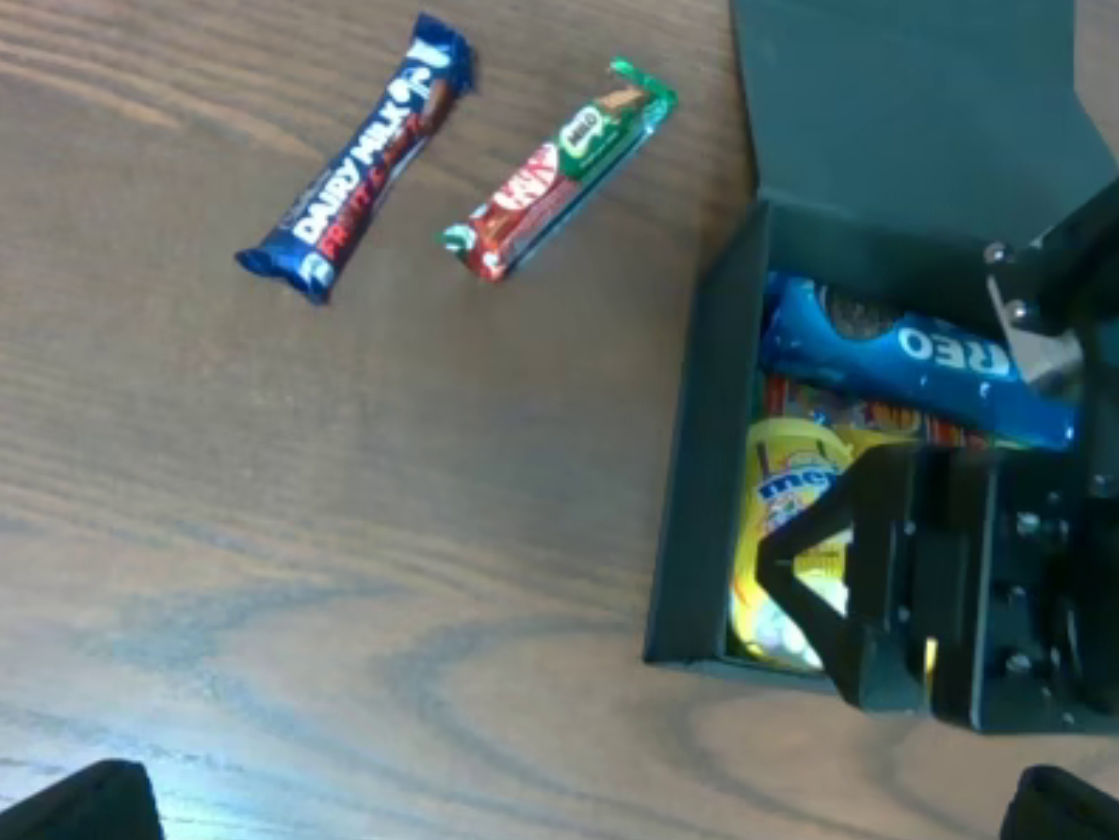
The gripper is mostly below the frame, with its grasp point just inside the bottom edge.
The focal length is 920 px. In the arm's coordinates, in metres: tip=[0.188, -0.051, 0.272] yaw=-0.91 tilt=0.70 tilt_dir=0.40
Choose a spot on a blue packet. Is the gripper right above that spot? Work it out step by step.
Blue packet: at (868, 349)
Spot straight below the gripper: (418, 723)
Offset right in the image ≈ 0.179 m
Offset up in the image ≈ 0.156 m
Image right, in the arm's axes = (cos(yaw), sin(yaw)) = (cos(-0.91), sin(-0.91)) = (0.614, -0.790)
Image up, in the arm's axes = (-sin(yaw), cos(yaw)) = (0.790, 0.614)
Move = offset right × image right + offset up × image up = 0.179 × (0.614, -0.790) + 0.156 × (0.790, 0.614) = (0.233, -0.046) m
Goal = tip + move = (0.188, -0.051) + (0.233, -0.046) = (0.421, -0.097) m
Distance to move = √(0.233² + (-0.046)²) = 0.237 m
Lined up (within 0.02 m)? 0.237 ≥ 0.02, so no
